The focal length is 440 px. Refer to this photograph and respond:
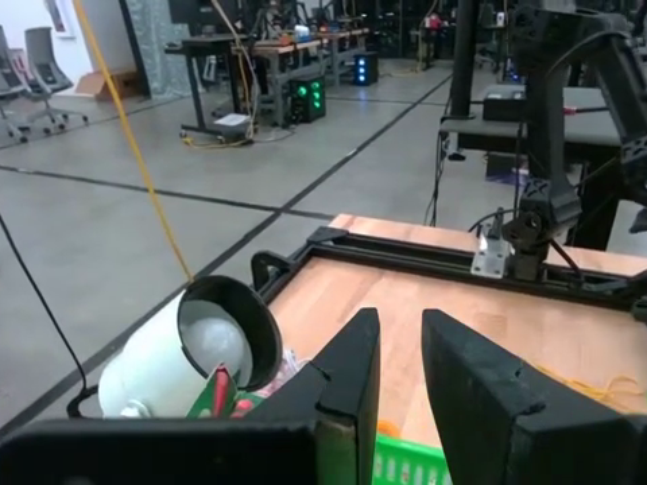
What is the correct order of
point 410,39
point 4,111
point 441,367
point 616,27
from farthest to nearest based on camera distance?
point 410,39 > point 4,111 > point 616,27 > point 441,367

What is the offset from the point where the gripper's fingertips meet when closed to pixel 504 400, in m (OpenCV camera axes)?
(0.006, 0.002, -0.048)

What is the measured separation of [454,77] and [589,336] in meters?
0.717

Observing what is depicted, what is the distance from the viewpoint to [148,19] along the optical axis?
5713 mm

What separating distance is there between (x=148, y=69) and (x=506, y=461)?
268.41 inches

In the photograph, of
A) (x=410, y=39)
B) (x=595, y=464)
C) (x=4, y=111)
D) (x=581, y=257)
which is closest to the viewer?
(x=595, y=464)

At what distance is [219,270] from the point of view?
2412 mm

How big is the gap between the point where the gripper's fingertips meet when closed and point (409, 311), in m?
0.548

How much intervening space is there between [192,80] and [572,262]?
14.625ft

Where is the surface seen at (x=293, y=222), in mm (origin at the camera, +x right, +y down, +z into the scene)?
(-189, -125, 2851)

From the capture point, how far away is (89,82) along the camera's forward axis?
240.16 inches

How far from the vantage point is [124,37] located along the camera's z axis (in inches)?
241.09

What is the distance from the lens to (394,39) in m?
6.177

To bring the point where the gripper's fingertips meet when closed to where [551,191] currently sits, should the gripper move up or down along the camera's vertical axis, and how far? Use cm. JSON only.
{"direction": "up", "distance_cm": 9.0}

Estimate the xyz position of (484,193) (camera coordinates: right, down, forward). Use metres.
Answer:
(1.167, -0.356, 3.074)

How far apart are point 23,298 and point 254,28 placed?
3.500m

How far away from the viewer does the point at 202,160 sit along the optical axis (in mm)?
4033

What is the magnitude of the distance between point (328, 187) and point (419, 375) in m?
2.846

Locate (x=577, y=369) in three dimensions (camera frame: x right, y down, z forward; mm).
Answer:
(317, 159, 515)

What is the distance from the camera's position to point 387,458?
0.216 meters

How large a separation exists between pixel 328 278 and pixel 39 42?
6039 mm

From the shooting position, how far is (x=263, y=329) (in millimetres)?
426

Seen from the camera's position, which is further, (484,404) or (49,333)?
(49,333)

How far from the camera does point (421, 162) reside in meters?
3.667

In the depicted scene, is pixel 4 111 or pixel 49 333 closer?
pixel 49 333

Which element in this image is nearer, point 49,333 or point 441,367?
point 441,367

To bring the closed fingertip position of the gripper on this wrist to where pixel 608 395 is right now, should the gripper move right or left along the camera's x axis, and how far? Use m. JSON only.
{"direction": "right", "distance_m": 0.312}
